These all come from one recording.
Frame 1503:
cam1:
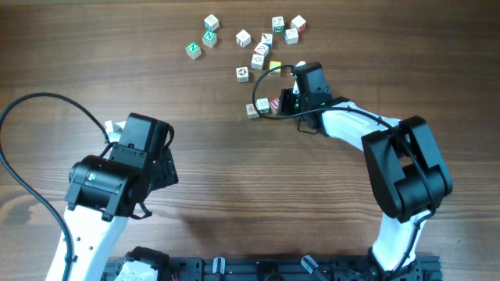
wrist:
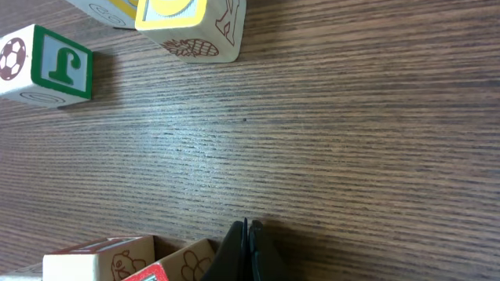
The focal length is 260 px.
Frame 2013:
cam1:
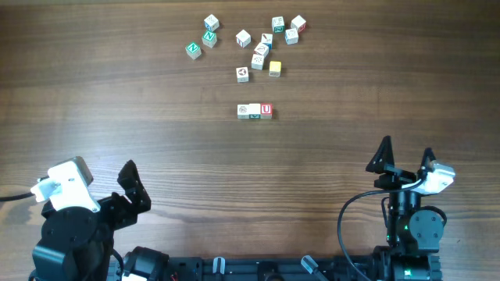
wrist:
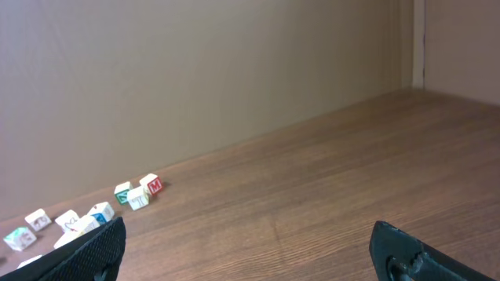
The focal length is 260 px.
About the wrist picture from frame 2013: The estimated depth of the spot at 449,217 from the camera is 296 millimeters.
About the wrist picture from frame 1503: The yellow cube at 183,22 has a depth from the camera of 86 millimeters.
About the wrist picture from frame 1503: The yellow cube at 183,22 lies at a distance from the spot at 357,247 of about 97 millimeters.
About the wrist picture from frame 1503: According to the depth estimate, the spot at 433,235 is 81 millimeters from the camera.
